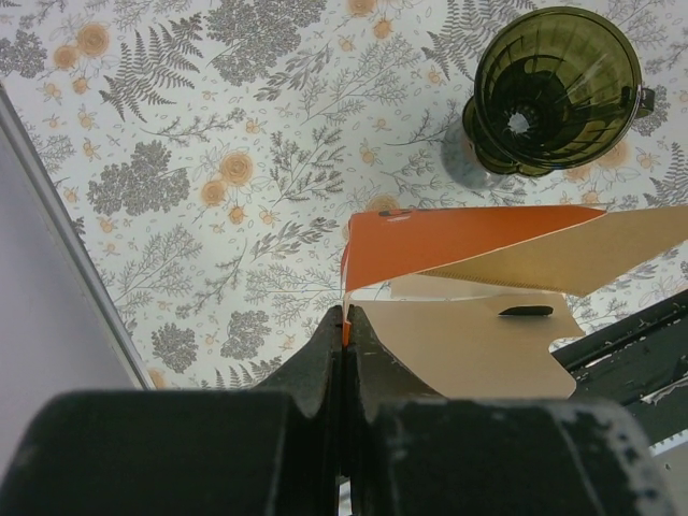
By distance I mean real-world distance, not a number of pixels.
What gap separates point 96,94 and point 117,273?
0.726 feet

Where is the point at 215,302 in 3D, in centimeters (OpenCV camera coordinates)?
(-16.4, 5.3, 51.1)

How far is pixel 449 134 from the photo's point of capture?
0.482 metres

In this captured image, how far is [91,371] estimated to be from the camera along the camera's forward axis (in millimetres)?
507

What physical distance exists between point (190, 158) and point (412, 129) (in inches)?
10.46

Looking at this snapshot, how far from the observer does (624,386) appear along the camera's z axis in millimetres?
477

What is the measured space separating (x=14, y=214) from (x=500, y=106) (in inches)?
22.42

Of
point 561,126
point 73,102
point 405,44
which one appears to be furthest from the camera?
point 73,102

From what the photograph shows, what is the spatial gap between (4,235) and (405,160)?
0.480m

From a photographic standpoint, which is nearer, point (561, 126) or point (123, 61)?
point (561, 126)

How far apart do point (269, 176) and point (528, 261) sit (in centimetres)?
36.1

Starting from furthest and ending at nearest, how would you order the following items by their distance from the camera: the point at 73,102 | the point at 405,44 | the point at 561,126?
the point at 73,102 → the point at 405,44 → the point at 561,126

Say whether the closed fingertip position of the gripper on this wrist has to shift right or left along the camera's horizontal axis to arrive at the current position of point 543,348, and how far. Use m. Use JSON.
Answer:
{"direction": "right", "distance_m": 0.093}

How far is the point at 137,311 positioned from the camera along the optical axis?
0.518 metres

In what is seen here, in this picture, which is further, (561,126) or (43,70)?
(43,70)

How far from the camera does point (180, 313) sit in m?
0.514

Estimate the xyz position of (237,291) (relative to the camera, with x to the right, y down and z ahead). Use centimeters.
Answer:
(-13.7, 3.9, 50.8)

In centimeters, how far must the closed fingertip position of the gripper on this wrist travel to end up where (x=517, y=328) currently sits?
11.1

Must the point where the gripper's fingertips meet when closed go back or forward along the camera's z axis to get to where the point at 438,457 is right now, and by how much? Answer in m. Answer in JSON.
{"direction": "back", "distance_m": 0.119}

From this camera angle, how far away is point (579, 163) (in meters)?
0.273

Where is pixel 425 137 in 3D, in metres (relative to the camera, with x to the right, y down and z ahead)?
(0.086, -0.140, 0.484)

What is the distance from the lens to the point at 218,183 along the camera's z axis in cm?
50.4

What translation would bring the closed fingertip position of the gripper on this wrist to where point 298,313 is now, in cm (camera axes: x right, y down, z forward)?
(-6.0, 4.5, 35.5)

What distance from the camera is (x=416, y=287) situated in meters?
0.238

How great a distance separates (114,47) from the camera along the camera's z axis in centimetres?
50.6

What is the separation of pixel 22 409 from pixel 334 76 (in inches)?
18.90
